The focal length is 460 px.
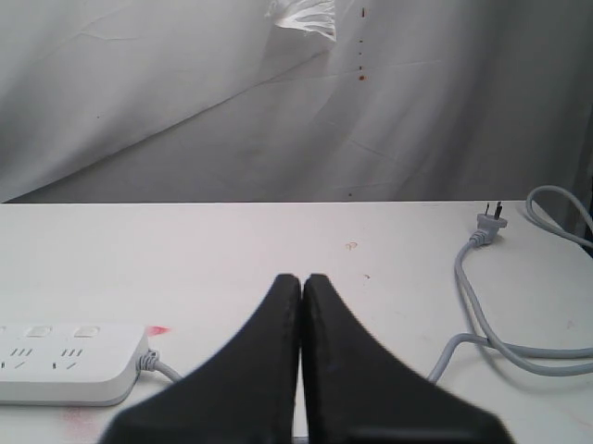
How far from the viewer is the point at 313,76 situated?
2.766 feet

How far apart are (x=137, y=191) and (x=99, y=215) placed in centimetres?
29.0

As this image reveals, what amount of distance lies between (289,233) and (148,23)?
48.7 centimetres

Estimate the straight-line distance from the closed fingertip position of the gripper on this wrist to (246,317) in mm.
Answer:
342

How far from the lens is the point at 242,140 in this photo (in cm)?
89.9

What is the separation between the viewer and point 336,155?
905mm

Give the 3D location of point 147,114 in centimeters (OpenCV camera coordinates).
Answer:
(-28.3, -16.7, 87.7)

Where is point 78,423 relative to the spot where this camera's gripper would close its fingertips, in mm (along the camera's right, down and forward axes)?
(-161, 129, 218)

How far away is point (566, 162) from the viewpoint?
2.879 ft

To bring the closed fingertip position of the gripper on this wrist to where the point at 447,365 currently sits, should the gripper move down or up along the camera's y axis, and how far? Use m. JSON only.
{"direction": "down", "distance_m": 0.105}

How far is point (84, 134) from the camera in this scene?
89.0 cm

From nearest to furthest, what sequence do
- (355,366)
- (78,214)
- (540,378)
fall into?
(355,366)
(540,378)
(78,214)

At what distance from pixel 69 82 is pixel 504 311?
80.7cm

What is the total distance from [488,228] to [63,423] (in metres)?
0.487

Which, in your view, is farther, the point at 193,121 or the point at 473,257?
the point at 193,121

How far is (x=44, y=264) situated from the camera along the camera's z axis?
1.791 ft

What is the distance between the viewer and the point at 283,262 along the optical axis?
539 mm

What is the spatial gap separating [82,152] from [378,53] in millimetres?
598

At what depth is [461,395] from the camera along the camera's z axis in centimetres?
35.8

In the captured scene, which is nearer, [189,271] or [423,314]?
[423,314]

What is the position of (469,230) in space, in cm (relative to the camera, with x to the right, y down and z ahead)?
(22.6, 3.8, 59.8)

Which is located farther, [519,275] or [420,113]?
[420,113]

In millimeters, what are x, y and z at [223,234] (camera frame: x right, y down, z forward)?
(-95, 44, 603)

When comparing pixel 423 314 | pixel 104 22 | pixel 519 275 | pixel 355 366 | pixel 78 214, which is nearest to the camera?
pixel 355 366

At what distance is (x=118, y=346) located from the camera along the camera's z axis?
1.232 feet

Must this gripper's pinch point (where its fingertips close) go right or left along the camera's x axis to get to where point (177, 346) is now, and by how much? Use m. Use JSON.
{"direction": "left", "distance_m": 0.108}

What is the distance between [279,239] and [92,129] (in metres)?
0.511
